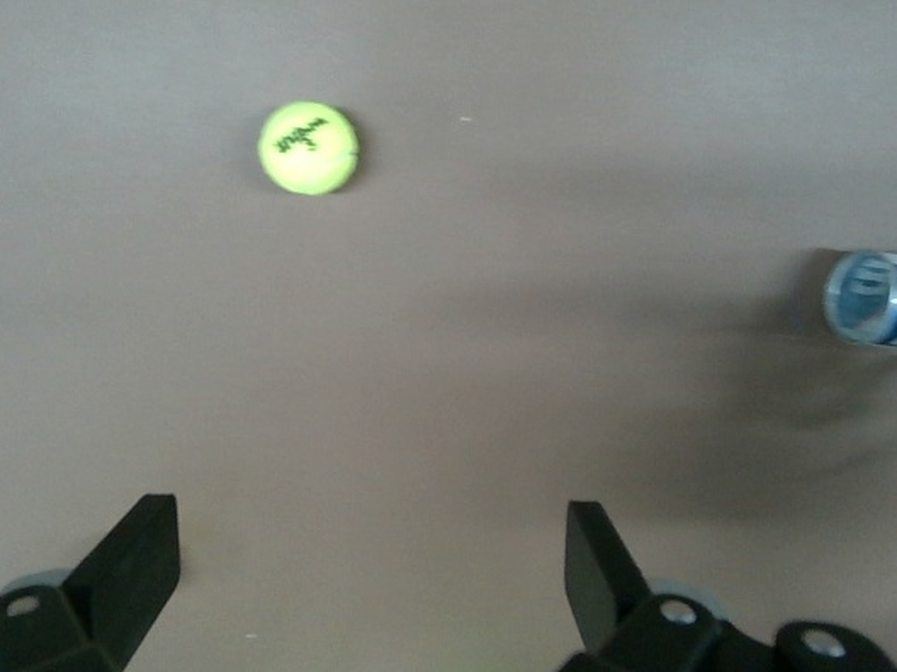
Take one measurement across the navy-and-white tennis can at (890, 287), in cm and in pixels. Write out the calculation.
True size ≈ 7.1 cm
Endpoints: (886, 344), (894, 254)
Apparent size = √((894 - 886)² + (344 - 254)²) = 90 px
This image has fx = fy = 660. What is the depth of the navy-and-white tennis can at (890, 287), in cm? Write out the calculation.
Depth = focal length × true size / apparent size = 660 × 7.1 / 90 = 52.1 cm
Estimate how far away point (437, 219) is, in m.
0.54
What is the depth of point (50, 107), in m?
0.52
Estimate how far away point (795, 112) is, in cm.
52.0
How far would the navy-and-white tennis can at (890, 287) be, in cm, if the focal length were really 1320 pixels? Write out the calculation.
Depth = focal length × true size / apparent size = 1320 × 7.1 / 90 = 104.1 cm
